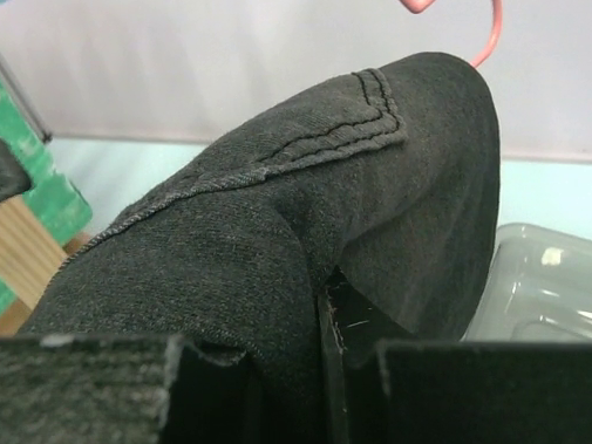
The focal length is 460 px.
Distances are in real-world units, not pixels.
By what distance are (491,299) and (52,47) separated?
84.4 cm

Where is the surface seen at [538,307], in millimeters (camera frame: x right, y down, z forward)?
(291, 102, 545)

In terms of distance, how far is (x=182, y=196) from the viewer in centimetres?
10.2

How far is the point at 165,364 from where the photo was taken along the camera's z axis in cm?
3.4

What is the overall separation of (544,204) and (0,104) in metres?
0.70

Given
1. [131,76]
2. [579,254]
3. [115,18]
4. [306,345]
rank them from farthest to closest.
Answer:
[131,76], [115,18], [579,254], [306,345]

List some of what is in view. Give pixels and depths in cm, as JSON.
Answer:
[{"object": "trousers", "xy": [273, 225], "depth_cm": 9.8}]

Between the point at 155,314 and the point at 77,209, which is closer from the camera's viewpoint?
the point at 155,314

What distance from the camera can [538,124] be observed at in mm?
704

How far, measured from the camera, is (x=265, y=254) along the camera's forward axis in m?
0.09

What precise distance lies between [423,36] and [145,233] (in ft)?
2.13

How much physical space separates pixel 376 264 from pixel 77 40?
2.762 ft

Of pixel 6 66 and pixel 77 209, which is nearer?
pixel 77 209

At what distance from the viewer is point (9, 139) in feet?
1.53

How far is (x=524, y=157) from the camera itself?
742 millimetres

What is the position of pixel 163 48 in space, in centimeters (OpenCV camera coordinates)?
(-22.5, -29.6, 77.0)

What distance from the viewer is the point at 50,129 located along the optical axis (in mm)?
997

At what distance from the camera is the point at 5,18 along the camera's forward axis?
804 millimetres
